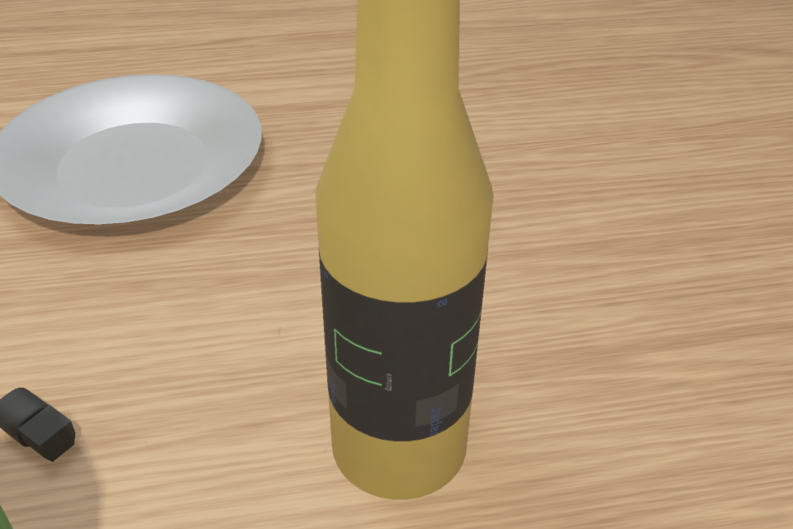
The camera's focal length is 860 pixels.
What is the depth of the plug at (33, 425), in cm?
35.1
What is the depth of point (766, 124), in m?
0.580
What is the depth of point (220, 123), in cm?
55.3
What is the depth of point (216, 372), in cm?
41.0
